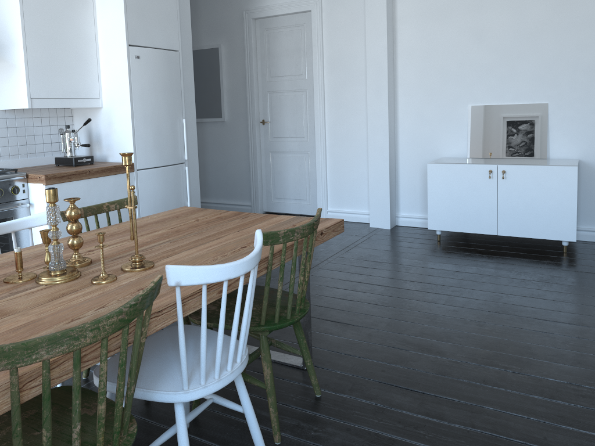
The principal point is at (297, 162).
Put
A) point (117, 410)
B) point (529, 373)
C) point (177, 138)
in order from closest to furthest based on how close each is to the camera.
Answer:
point (117, 410), point (529, 373), point (177, 138)

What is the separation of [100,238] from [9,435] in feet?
1.90

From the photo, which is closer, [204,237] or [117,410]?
[117,410]

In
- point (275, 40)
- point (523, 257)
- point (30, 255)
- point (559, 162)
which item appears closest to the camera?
point (30, 255)

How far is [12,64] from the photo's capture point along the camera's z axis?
12.1 ft

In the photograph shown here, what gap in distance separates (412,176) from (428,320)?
8.11ft

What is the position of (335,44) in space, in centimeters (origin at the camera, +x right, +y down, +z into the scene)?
(41, -128, 558)

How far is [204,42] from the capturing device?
6.45 m

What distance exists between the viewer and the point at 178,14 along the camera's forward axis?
451 centimetres

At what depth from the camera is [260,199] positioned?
6.28m

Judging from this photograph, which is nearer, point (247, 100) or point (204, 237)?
point (204, 237)

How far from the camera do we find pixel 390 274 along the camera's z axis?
385 cm

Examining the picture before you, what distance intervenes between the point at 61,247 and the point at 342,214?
4242 mm

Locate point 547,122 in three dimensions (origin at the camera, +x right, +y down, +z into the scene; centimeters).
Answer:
(226, -35, 461)

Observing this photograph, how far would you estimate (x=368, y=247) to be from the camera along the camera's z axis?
463 centimetres

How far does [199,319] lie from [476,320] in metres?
1.74

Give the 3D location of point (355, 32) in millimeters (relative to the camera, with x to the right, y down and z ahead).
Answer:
(622, -1383, 5449)

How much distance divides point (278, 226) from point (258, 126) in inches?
154

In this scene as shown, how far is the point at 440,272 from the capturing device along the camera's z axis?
12.6 ft

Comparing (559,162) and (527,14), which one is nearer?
(527,14)

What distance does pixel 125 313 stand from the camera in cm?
118

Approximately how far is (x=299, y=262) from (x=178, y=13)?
2937 millimetres

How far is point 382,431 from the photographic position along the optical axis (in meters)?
1.98
